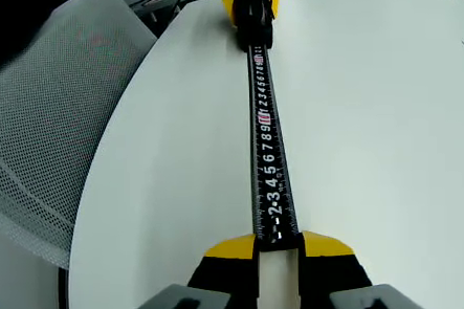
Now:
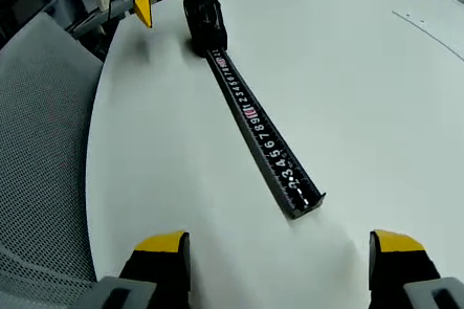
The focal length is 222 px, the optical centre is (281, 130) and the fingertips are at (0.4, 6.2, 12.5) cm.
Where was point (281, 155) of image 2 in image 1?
[275, 174]
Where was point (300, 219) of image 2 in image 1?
[266, 254]
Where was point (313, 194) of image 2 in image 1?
[291, 230]
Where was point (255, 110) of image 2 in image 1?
[270, 118]
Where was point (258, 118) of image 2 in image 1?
[269, 127]
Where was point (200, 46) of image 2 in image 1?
[243, 40]
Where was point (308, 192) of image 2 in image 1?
[286, 225]
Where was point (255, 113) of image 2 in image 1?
[268, 121]
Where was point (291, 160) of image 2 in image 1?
[283, 184]
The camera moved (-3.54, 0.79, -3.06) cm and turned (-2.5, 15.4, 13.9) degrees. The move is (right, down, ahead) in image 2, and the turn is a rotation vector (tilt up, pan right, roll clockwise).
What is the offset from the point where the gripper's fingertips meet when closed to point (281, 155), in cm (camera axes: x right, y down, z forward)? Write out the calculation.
Match in image 1: (275, 174)
Lens distortion: small
Without the rotation = (275, 174) rotated by (2.5, -15.4, -13.9) degrees = (224, 173)
Shift in x = 224 − 281 = -57 px
Pixels from centre = 224 − 281 = -57 px
Depth = (focal length × move right − pixels from centre × move ahead) / shift = (222 × (-3.54) − (-57) × (-3.06)) / (-57) = (-785.88 − 174.42) / (-57) = -960.3 / (-57) = 16.8 cm
Right of the camera = (x − centre x) × depth / focal length = (281 − 281) × 16.8 / 222 = 0.0 cm
Down from the camera = (y − centre y) × depth / focal length = (155 − 130) × 16.8 / 222 = 1.9 cm
From the fingertips = (right, down, depth) − fingertips = (0.0, 1.9, 16.8) − (0.4, 6.2, 12.5) = (-0.4, -4.3, 4.3) cm
Would closing now pinch that exact spot? no
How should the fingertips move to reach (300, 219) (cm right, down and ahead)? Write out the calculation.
Match in image 1: (266, 254)
Lens distortion: noticeable, but triangulation still works here
Without the rotation = (266, 254) rotated by (2.5, -15.4, -13.9) degrees = (236, 253)
Shift in x = 236 − 300 = -64 px
Pixels from centre = 236 − 281 = -45 px
Depth = (focal length × move right − pixels from centre × move ahead) / shift = (222 × (-3.54) − (-45) × (-3.06)) / (-64) = (-785.88 − 137.7) / (-64) = -923.58 / (-64) = 14.4 cm
Right of the camera ≈ 1.3 cm
Down from the camera ≈ 6.2 cm
From the fingertips = (right, down, depth) − fingertips = (1.3, 6.2, 14.4) − (0.4, 6.2, 12.5) = (0.9, 0.0, 1.9) cm
Would closing now pinch that exact spot? no
